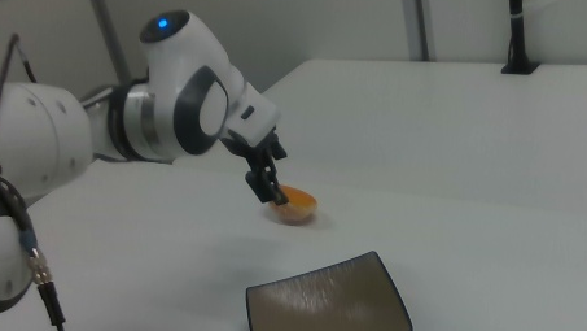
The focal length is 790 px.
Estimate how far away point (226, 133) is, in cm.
107.8
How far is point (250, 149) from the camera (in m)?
1.14
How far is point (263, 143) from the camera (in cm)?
113.9
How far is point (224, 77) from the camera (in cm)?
103.3
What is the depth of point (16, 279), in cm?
63.9
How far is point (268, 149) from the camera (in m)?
1.17
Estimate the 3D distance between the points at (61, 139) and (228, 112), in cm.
33.9
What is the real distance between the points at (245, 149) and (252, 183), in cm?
5.0
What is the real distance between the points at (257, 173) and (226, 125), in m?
0.10
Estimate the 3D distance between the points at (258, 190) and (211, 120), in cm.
19.5
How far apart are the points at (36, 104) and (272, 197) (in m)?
0.47
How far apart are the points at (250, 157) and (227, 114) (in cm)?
9.9
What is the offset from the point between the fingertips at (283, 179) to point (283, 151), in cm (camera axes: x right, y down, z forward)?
-0.1, -4.7, 1.0
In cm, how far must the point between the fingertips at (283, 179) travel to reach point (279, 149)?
4.9
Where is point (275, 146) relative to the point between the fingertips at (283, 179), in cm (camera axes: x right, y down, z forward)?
-1.2, -5.4, -0.1
